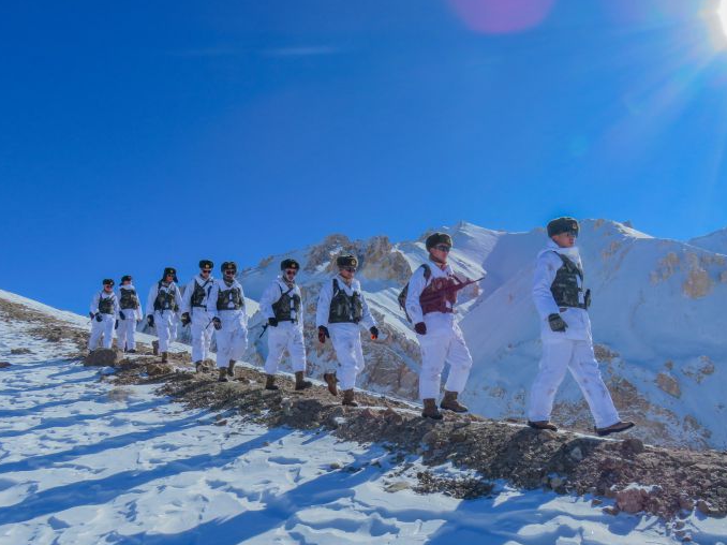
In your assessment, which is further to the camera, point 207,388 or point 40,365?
point 40,365

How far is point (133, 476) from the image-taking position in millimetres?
4883

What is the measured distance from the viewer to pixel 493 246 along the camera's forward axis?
70.3 meters

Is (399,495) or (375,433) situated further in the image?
(375,433)

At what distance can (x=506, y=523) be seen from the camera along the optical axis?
341 centimetres

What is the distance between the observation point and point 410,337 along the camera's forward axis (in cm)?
4500

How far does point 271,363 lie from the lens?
29.9ft

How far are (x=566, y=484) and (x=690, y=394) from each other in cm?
2901

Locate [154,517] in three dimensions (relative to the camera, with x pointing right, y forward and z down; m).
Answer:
(-1.50, 3.85, 1.77)

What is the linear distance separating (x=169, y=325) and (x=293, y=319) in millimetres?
5543

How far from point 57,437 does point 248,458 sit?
263cm

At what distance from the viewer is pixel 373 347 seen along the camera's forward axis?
4317 centimetres

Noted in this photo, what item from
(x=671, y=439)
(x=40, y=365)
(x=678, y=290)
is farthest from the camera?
(x=678, y=290)

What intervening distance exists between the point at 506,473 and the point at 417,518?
101cm

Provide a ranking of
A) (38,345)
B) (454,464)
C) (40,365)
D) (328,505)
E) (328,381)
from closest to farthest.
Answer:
1. (328,505)
2. (454,464)
3. (328,381)
4. (40,365)
5. (38,345)

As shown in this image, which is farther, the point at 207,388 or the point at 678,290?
the point at 678,290

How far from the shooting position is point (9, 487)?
4.65 meters

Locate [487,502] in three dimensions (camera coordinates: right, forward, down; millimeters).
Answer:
(909, 3798, 1689)

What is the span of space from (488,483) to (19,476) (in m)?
4.19

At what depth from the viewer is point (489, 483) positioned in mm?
4126

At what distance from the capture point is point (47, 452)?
18.8 ft

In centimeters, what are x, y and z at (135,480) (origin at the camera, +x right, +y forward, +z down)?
(-204, 479, 186)

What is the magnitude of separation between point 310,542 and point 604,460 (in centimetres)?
233
